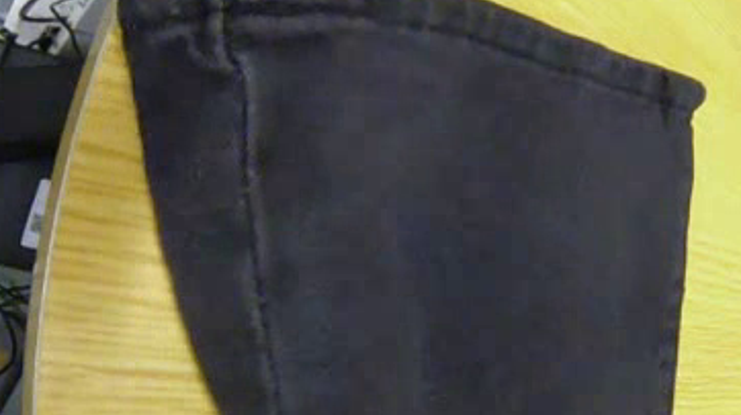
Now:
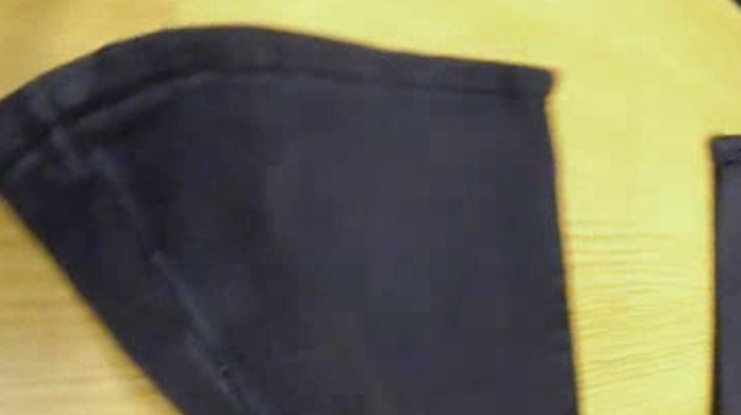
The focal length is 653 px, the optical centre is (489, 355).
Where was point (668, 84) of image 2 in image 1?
out of view
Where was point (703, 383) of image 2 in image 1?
out of view
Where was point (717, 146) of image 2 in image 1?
out of view
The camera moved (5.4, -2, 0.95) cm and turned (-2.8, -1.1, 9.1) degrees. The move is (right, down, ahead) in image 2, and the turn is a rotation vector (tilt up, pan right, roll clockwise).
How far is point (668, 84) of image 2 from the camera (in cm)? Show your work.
In image 1: out of view, so can't triangulate
Depth by eye ≈ 30.7 cm
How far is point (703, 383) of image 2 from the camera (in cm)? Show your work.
In image 1: out of view, so can't triangulate
Depth by eye ≈ 33.5 cm
